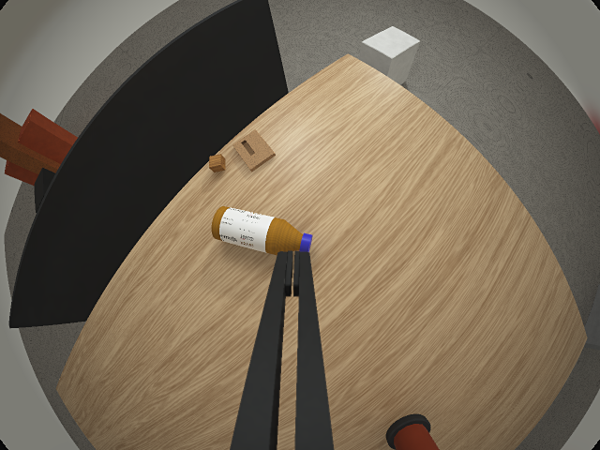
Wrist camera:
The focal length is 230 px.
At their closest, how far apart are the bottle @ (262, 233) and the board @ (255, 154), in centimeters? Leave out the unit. 8.1
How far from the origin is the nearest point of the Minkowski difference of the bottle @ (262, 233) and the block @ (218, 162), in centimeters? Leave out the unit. 8.4
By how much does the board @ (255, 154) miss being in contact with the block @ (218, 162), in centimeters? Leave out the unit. 2.7
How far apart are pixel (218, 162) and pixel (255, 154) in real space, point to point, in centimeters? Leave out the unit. 7.0
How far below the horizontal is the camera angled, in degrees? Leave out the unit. 78
